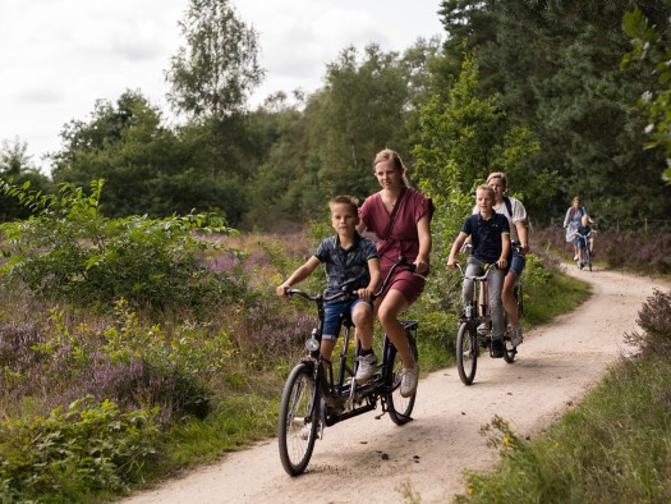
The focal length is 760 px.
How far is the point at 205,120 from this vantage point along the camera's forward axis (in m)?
45.0

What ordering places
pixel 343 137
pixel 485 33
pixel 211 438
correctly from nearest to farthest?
pixel 211 438, pixel 485 33, pixel 343 137

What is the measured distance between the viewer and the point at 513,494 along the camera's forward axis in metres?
4.53

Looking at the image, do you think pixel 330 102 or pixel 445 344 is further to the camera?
pixel 330 102

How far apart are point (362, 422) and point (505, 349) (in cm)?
300

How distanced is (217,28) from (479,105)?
2709 centimetres

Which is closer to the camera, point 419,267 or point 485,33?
point 419,267

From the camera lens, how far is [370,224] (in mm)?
6803

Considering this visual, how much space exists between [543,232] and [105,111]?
27065 mm

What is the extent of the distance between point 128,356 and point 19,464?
6.33 feet

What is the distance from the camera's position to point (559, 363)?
954 centimetres

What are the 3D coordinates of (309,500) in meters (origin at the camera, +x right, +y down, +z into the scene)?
(-0.18, 1.72, 5.26)

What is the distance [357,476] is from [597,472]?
185cm

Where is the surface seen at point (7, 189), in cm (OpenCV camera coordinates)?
(-454, -86, 1061)

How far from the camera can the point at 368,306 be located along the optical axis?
599 centimetres

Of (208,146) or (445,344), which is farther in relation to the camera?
(208,146)

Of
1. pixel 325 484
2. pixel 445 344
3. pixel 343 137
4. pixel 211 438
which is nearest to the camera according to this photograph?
pixel 325 484

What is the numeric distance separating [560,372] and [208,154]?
3389 cm

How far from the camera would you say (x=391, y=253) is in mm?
6643

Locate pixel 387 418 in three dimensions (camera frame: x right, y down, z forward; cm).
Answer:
(50, 160, 730)

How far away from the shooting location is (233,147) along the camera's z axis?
153 feet

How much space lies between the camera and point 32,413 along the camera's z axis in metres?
6.61

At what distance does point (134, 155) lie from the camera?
37.7 meters
